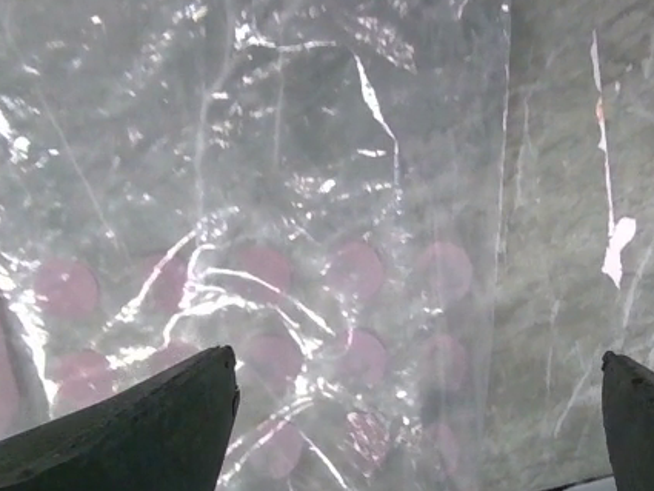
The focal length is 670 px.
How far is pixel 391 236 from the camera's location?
0.291 meters

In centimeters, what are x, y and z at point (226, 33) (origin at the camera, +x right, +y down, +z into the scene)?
(-3.7, -8.2, 27.3)

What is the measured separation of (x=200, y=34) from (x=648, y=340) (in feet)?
0.794

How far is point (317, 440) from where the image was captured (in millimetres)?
315

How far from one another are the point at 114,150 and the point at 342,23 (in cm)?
10.4

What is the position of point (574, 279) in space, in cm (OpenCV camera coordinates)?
(11.5, 1.5, 29.5)

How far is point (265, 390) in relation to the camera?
1.014ft

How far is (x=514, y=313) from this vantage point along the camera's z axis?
299 millimetres

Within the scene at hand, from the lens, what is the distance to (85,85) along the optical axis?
27.9 cm

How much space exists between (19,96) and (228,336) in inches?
4.86

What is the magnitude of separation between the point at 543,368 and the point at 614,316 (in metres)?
0.042

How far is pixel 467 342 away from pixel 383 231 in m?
0.066

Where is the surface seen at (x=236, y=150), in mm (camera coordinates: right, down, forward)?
(-35, -38, 283)

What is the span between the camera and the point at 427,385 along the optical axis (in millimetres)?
308

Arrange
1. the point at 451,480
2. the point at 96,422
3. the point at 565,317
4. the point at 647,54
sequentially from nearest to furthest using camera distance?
the point at 96,422 < the point at 647,54 < the point at 565,317 < the point at 451,480

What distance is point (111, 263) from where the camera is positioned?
29.6cm

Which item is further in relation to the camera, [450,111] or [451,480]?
[451,480]

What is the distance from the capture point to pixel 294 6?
270 mm

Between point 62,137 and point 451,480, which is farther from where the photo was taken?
point 451,480

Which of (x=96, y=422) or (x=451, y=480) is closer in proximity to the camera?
(x=96, y=422)

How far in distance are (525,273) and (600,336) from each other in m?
0.052

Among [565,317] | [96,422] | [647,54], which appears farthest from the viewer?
[565,317]

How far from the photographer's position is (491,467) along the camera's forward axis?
319 mm
